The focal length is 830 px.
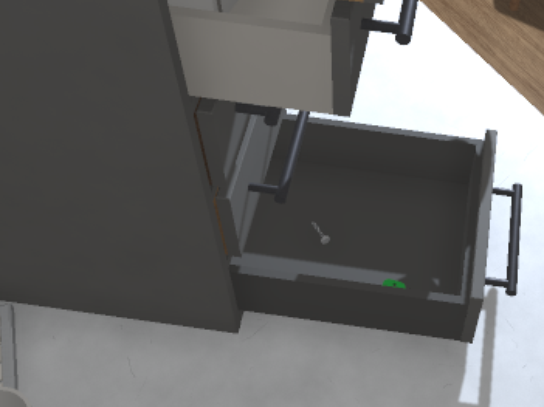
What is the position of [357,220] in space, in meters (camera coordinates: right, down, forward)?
(0.092, 0.019, 0.908)

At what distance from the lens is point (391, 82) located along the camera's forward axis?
1.040 meters

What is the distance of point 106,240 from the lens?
757mm

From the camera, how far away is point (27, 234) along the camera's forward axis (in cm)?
77.8

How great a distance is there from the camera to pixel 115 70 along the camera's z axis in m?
0.565

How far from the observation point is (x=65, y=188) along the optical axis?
2.295 ft

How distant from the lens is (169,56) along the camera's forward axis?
54.1 centimetres

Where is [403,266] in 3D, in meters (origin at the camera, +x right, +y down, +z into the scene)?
(0.138, 0.067, 0.870)

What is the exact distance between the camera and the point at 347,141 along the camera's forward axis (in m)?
0.909

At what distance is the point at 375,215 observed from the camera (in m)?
0.909

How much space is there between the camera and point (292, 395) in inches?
32.22

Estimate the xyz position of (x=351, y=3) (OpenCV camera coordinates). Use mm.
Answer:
(48, -124, 510)
